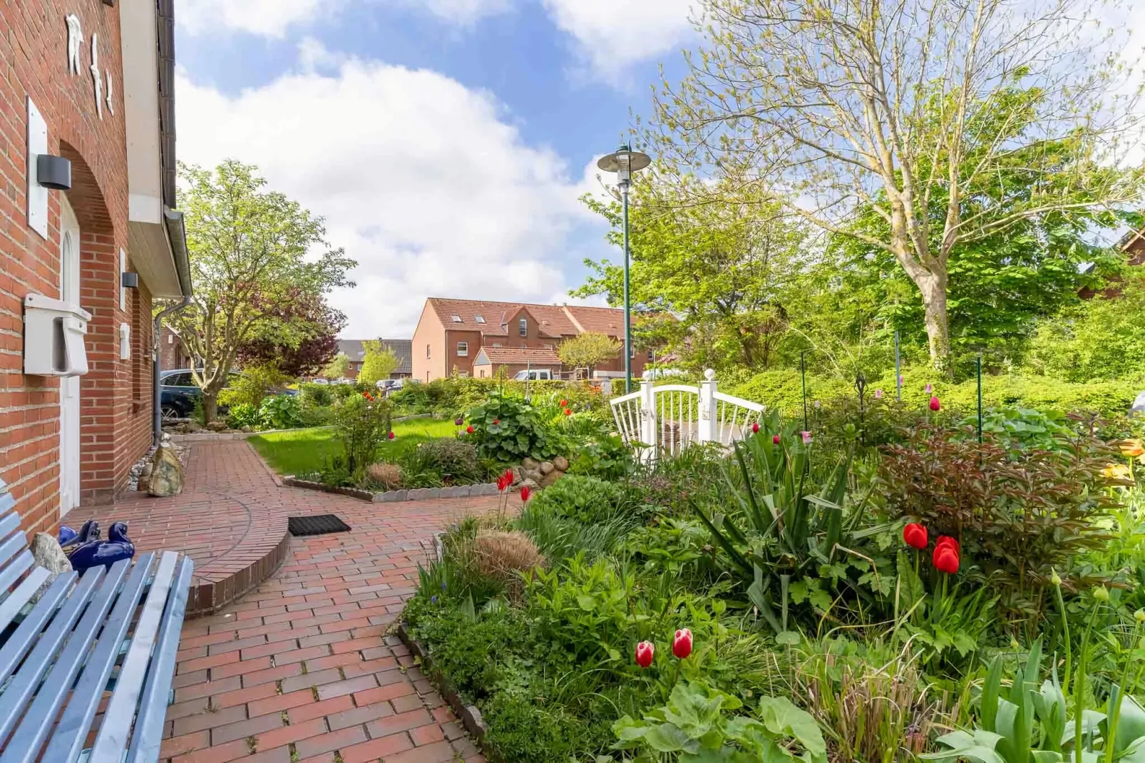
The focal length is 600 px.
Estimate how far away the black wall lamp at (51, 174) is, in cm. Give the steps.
Opposite edges: (52, 154), (52, 189)
Actual size: about 17.2 cm
Size in pixels = 189 - 154 = 35 px
Distance = focal length * actual size / size in pixels = 600 * 17.2 / 35 = 294.9 cm
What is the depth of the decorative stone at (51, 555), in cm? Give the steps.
Opposite edges: (36, 534), (59, 574)
Actual size: about 20.1 cm
Size in pixels = sqrt((59 - 36)^2 + (574 - 534)^2) = 46 px
Distance = focal length * actual size / size in pixels = 600 * 20.1 / 46 = 262.2 cm
